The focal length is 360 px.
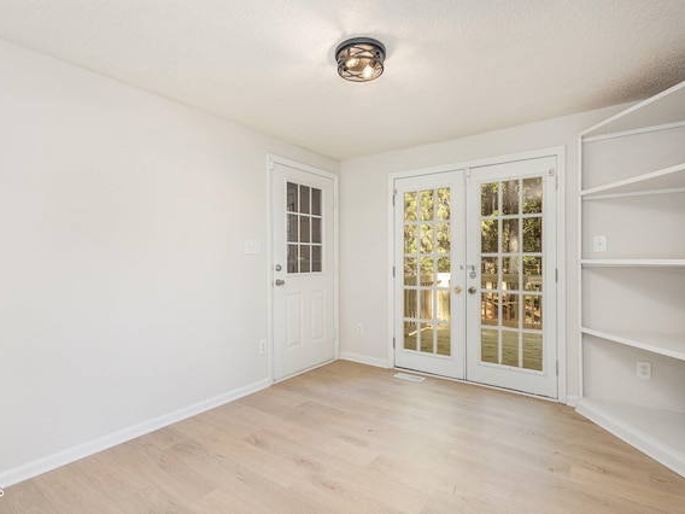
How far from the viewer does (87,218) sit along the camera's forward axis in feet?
7.40

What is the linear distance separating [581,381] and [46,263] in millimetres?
3714

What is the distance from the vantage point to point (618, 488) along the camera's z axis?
182 cm

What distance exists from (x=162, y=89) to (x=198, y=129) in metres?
0.39

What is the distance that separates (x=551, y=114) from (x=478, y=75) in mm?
1023

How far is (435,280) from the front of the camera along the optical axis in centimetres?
359

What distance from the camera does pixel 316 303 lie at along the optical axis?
13.0 feet

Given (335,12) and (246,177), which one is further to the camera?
(246,177)

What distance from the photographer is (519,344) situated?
3139mm

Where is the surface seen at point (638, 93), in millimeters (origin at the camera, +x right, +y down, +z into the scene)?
(2087, -1151, 2489)

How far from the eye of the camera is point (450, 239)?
3.49 metres

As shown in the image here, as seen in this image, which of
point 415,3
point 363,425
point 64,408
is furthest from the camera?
point 363,425

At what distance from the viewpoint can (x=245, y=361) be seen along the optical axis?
3.21 metres

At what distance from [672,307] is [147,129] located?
3.87 metres

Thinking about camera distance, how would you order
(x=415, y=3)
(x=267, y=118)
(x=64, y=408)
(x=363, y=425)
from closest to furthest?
(x=415, y=3) < (x=64, y=408) < (x=363, y=425) < (x=267, y=118)

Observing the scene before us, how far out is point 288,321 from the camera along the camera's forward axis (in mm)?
3635

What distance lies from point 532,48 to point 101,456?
11.3ft

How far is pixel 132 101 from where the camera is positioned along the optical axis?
2.46 m

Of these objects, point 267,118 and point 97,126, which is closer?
point 97,126

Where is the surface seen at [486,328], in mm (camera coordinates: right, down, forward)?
(1332, 662, 3295)

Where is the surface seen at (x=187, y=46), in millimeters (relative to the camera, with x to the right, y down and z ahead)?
(-848, -1154, 1998)

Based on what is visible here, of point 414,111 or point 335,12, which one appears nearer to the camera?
point 335,12

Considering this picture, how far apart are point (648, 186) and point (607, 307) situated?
91 centimetres
